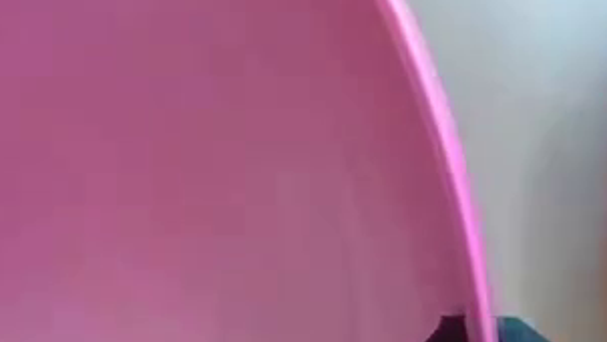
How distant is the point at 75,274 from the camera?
6.28 inches

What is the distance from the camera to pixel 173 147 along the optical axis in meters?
0.143

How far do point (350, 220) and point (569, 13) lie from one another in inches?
5.33

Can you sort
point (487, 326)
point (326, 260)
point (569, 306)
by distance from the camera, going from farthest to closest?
point (569, 306), point (326, 260), point (487, 326)

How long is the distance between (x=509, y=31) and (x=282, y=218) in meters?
0.127

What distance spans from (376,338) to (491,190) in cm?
11.2

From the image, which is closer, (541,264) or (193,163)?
(193,163)

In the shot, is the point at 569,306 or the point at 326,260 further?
the point at 569,306

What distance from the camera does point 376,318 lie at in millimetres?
117

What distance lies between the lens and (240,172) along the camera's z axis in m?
0.135

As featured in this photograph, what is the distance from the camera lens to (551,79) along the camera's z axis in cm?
20.9

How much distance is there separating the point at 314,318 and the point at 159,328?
41mm

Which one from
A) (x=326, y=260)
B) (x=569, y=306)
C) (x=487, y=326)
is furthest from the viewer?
(x=569, y=306)

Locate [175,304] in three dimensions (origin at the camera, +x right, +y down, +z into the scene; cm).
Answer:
(-2.7, 2.9, 14.6)

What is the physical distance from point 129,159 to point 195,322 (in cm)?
3.7

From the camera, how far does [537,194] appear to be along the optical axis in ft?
0.688

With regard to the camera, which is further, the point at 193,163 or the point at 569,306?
the point at 569,306

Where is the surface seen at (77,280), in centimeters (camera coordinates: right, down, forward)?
(-5.0, 2.6, 16.0)

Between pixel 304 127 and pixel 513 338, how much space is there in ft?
0.182

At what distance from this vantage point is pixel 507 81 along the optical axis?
21.6cm

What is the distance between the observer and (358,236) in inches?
4.68

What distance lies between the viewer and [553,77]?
0.208m

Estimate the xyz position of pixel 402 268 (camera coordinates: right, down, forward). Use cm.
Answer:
(1.7, 1.7, 11.3)
